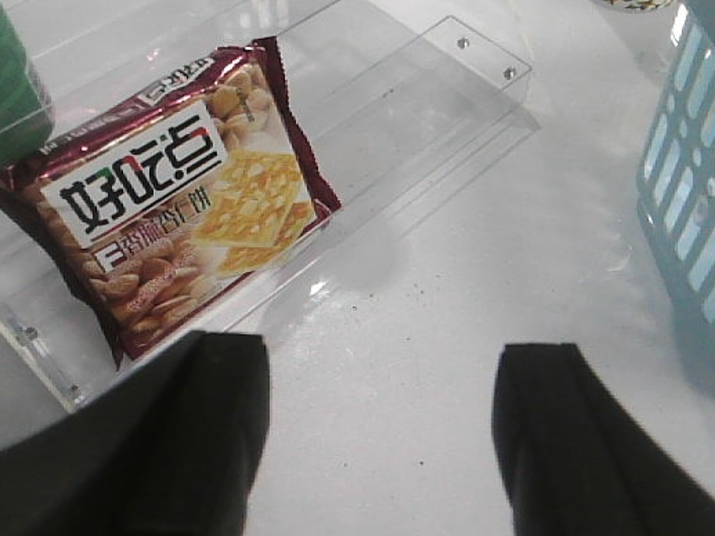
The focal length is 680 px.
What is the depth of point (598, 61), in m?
0.516
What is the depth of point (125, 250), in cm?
31.8
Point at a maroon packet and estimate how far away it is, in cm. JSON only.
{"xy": [183, 189], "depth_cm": 32.5}
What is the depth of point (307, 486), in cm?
33.7
